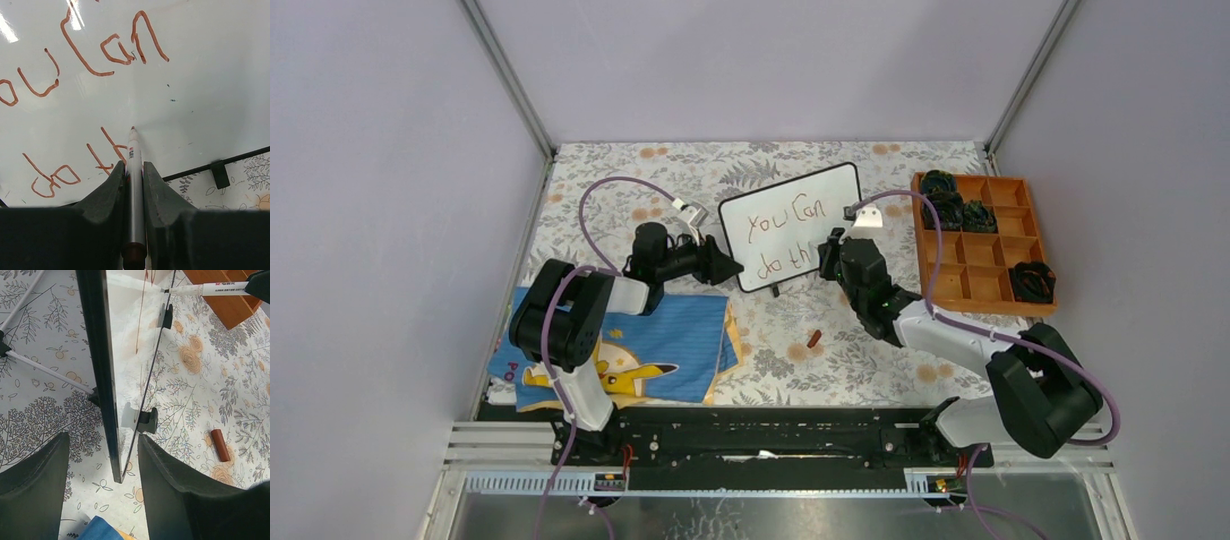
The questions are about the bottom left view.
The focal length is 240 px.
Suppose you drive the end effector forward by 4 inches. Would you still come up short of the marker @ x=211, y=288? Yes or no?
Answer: Yes
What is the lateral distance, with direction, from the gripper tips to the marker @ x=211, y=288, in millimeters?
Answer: Right by 91 millimeters
